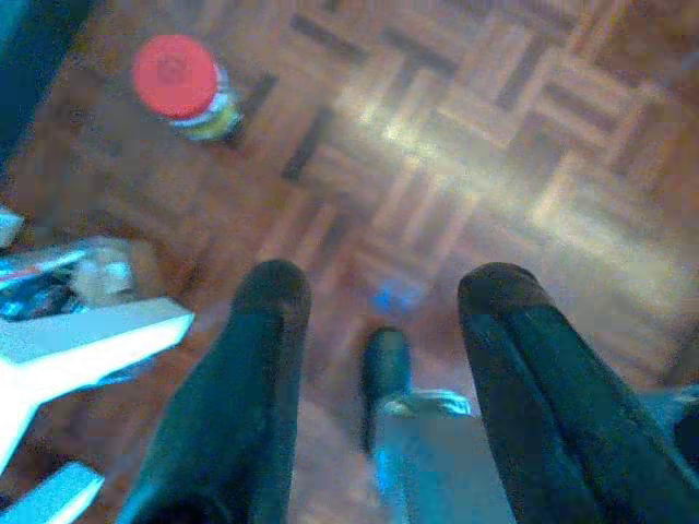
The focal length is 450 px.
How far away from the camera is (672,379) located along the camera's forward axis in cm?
65.5

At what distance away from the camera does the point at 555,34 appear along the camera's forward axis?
0.664 meters

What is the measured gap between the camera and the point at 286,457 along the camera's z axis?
71 mm

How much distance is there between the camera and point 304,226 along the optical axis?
25.70 inches

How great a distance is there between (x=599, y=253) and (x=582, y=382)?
0.685m

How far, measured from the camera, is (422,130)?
65.6cm

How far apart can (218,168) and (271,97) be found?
0.131 metres

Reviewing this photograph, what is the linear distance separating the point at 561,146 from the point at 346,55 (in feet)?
1.150

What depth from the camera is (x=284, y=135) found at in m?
0.655

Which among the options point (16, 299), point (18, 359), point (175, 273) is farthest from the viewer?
point (175, 273)

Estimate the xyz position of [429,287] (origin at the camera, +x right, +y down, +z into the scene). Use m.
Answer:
(0.113, 0.038, 0.650)

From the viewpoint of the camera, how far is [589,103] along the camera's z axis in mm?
664

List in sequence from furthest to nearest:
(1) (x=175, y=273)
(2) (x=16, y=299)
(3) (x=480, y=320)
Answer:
(1) (x=175, y=273), (2) (x=16, y=299), (3) (x=480, y=320)

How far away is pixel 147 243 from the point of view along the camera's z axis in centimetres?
65.1

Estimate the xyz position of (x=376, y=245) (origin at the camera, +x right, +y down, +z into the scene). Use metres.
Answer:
(0.035, -0.024, 0.652)

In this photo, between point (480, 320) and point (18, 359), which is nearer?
point (480, 320)

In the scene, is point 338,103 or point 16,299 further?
point 338,103

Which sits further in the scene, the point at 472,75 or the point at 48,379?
the point at 472,75

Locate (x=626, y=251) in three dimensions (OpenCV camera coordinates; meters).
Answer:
(0.411, -0.015, 0.660)

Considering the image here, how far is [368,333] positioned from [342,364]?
0.058 metres

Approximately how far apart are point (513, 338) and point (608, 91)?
2.445 feet

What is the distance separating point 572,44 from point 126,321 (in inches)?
28.88

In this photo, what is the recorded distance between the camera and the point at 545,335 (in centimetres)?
7.0
